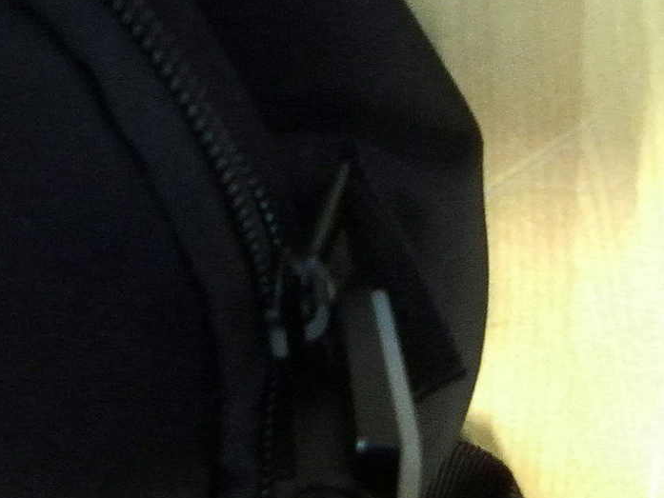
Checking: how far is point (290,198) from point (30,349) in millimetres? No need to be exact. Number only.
51
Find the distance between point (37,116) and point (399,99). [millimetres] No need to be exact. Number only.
65
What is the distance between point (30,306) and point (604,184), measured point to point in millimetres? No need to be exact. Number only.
110
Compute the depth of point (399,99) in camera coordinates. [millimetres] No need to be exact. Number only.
186
